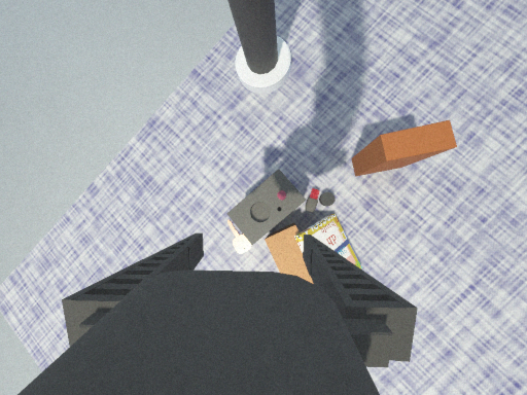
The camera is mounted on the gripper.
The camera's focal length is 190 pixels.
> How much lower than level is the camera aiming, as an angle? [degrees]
about 82 deg
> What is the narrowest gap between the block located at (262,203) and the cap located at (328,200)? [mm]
about 26 mm
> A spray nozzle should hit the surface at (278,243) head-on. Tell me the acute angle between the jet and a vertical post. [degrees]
about 0 deg
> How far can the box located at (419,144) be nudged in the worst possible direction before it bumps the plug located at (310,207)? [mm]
about 59 mm
